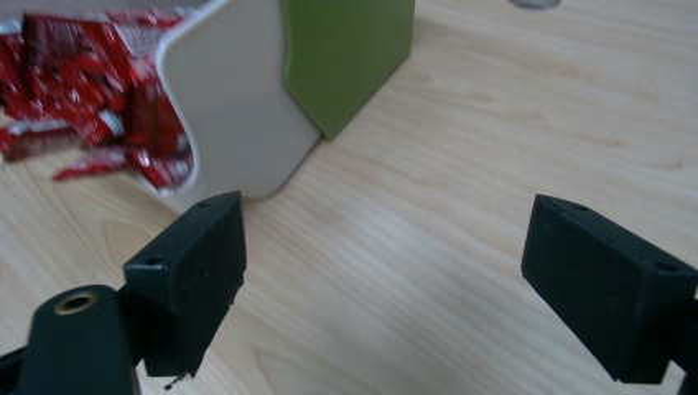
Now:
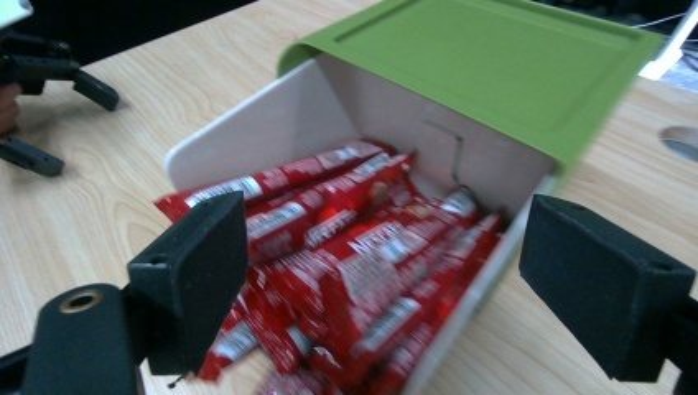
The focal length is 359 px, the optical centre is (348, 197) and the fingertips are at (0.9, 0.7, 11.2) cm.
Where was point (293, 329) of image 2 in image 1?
[105, 113]
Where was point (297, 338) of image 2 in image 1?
[108, 119]
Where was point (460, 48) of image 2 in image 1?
out of view
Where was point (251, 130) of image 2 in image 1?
out of view
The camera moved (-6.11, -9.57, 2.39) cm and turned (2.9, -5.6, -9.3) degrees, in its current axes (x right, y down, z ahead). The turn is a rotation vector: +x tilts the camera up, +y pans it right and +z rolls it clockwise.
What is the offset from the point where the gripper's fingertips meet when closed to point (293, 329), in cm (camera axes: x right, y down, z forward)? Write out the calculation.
Match in image 1: (105, 113)
Lens distortion: small
With the camera's turn undone = (105, 113) rotated by (-2.9, 5.6, 9.3) degrees = (169, 103)
Shift in y = 103 - 329 = -226 px
Pixels from centre = 103 - 197 = -94 px
Depth = (focal length * move down - pixels from centre * move ahead) / shift = (359 * (-9.57) - (-94) * 2.39) / (-226) = (-3435.63 - (-224.66)) / (-226) = -3210.97 / (-226) = 14.2 cm
Right of the camera = (x - centre x) * depth / focal length = (293 - 348) * 14.2 / 359 = -2.2 cm
Down from the camera = (y - centre y) * depth / focal length = (329 - 197) * 14.2 / 359 = 5.2 cm
Offset = (right, down, depth) - fingertips = (-2.2, 5.2, 14.2) - (0.9, 0.7, 11.2) = (-3.1, 4.5, 3.0) cm
Would the fingertips close on that exact spot? no
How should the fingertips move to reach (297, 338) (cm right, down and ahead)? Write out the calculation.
Match in image 1: (108, 119)
Lens distortion: small
With the camera's turn undone = (108, 119) rotated by (-2.9, 5.6, 9.3) degrees = (171, 109)
Shift in y = 109 - 338 = -229 px
Pixels from centre = 109 - 197 = -88 px
Depth = (focal length * move down - pixels from centre * move ahead) / shift = (359 * (-9.57) - (-88) * 2.39) / (-229) = (-3435.63 - (-210.32)) / (-229) = -3225.31 / (-229) = 14.1 cm
Right of the camera = (x - centre x) * depth / focal length = (297 - 348) * 14.1 / 359 = -2.0 cm
Down from the camera = (y - centre y) * depth / focal length = (338 - 197) * 14.1 / 359 = 5.5 cm
Offset = (right, down, depth) - fingertips = (-2.0, 5.5, 14.1) - (0.9, 0.7, 11.2) = (-2.9, 4.8, 2.9) cm
Would the fingertips close on that exact spot? no
